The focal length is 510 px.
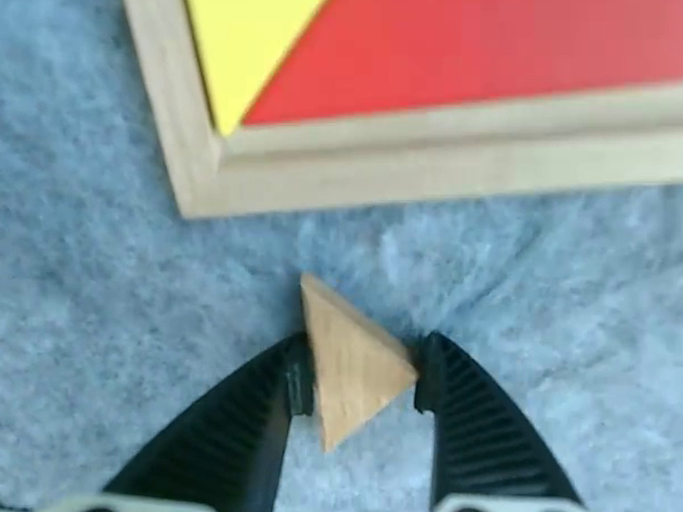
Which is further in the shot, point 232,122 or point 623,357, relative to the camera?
point 623,357

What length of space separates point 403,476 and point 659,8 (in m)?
0.12

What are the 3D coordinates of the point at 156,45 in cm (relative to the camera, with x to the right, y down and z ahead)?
(-3.0, -3.4, 8.3)

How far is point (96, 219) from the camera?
10.7 centimetres

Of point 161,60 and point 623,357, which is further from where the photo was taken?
point 623,357

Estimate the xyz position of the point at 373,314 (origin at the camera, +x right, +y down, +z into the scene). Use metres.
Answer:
(0.007, 0.013, 0.112)

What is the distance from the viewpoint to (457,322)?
11.2 centimetres

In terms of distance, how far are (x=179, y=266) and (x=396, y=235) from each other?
0.05 metres

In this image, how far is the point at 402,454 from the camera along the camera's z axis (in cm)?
13.1

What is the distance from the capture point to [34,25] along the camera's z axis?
0.09 m

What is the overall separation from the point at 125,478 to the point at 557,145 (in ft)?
0.28

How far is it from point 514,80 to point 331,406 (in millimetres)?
77

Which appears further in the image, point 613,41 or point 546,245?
point 546,245

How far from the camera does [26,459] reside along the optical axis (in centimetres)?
14.2

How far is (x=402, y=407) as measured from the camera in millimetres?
124

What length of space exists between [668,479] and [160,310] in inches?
5.27

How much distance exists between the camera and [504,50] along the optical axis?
78mm

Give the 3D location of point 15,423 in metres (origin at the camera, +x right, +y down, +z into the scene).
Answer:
(-0.086, 0.044, 0.135)

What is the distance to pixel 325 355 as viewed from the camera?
10.9cm

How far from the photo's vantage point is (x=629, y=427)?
122 millimetres
